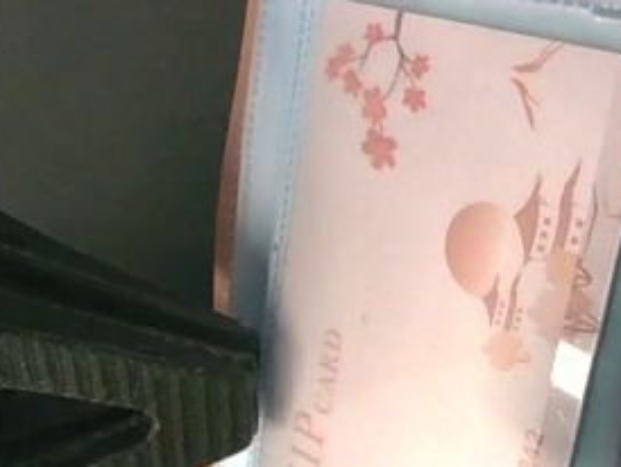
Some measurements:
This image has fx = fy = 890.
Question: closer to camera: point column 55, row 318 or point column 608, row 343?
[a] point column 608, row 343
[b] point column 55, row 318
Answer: [a]

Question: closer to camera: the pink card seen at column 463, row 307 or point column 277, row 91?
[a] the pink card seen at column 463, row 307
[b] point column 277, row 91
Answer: [a]

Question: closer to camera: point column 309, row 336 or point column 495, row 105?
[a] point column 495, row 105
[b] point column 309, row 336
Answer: [a]

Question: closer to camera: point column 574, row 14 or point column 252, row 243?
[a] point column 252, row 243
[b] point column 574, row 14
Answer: [b]

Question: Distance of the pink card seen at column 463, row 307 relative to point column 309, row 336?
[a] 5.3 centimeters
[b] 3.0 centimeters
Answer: [b]

